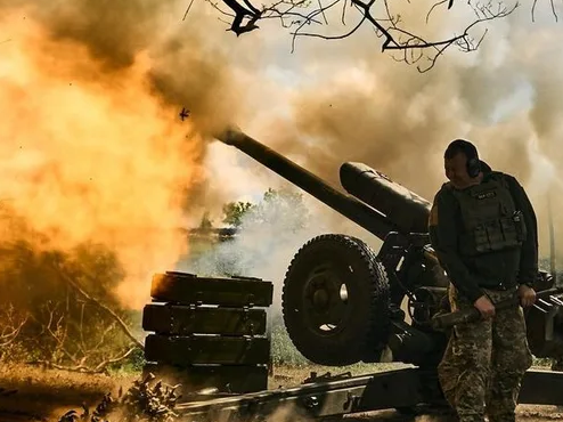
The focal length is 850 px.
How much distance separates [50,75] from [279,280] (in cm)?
665

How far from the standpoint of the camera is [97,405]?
276 inches

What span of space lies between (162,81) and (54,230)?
2.51 metres

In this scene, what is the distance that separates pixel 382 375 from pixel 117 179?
5.12 m

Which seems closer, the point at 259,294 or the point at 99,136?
the point at 259,294

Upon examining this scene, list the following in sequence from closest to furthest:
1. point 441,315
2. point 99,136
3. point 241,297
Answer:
point 441,315, point 241,297, point 99,136

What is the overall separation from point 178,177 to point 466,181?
6.11 metres

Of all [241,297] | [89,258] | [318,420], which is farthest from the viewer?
[89,258]

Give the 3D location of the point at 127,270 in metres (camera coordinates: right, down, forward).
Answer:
(-2.46, 0.95, 13.42)

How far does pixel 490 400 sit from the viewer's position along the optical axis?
6188 mm

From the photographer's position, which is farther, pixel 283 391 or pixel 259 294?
pixel 259 294

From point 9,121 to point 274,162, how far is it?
3.19 meters

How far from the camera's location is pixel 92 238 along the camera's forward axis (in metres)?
12.1

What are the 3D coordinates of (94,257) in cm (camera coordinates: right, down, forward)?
(-297, 73, 1333)

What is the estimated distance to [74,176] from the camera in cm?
1062

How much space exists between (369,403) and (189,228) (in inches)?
287

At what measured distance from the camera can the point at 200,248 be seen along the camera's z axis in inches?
657

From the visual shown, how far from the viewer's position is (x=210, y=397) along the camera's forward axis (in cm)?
715

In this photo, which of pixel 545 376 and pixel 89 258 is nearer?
pixel 545 376

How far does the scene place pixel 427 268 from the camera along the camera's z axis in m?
8.31

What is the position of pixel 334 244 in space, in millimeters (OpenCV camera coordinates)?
(527, 333, 8503)

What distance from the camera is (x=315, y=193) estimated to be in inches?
382

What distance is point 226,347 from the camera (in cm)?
850
